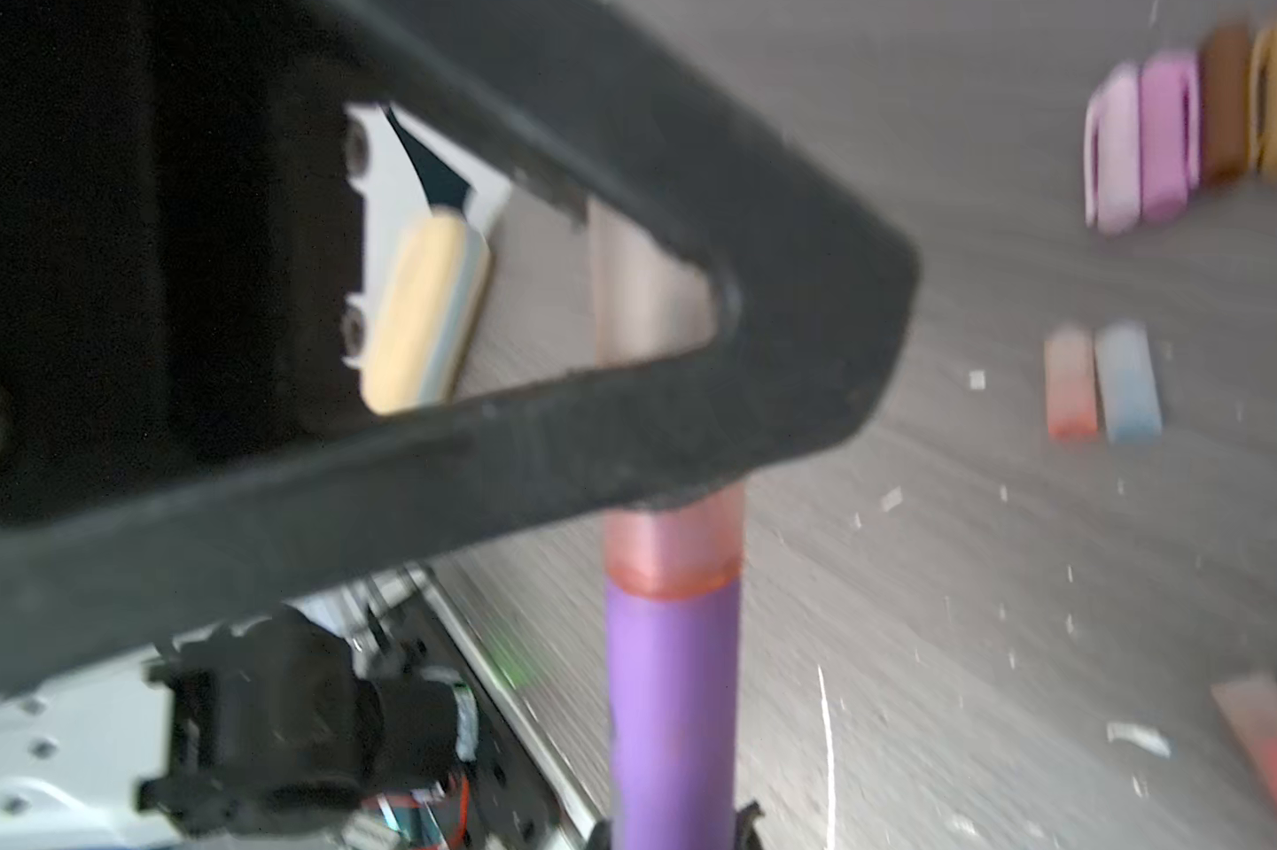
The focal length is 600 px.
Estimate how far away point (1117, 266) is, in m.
0.231
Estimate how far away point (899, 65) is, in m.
0.307
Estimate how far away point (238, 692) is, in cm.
25.7
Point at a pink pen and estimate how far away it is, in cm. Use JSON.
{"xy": [1112, 111], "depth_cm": 23.4}
